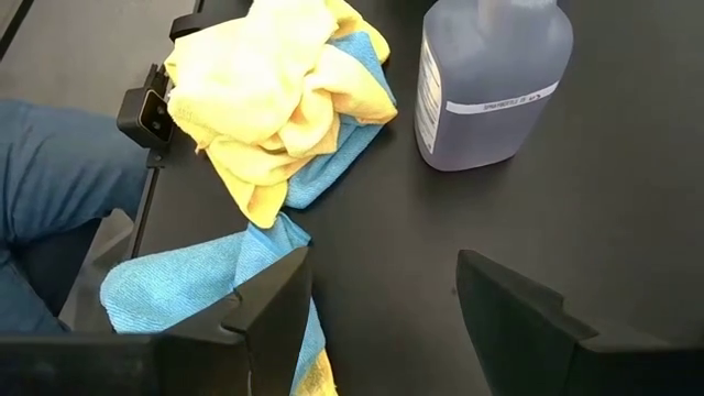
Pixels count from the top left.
Query: In gripper terms, how much left/right and up/down until the tool tip points at the yellow cloth at x=267, y=83? Give it in centimetres. Digits only. Use signs: + is right and down.
Result: -8.5, -4.2
Query: What is the remaining forward travel for the fingers to reach the bottle? Give it in centimetres. Digits only.
Result: 13.0
Query: How much more forward travel do the fingers need to be level with the yellow cloth at x=267, y=83? Give it in centimetres. Digits only.
Result: 22.4
